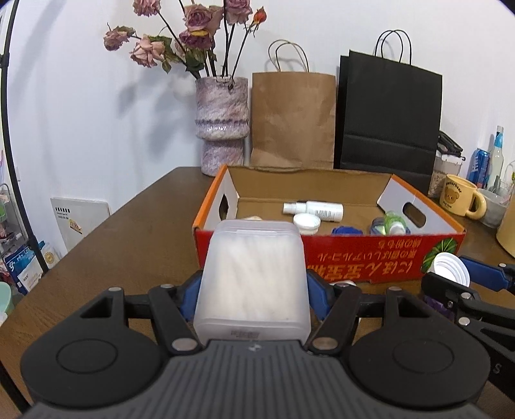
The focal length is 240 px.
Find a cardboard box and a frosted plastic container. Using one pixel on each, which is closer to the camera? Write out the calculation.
Cardboard box: at (240, 192), depth ≈ 44.4 cm
Frosted plastic container: at (253, 294), depth ≈ 11.7 cm
Comparison: 11.7 < 44.4
Answer: frosted plastic container
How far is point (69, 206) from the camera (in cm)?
84.0
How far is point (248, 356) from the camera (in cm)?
5.5
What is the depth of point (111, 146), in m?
0.70
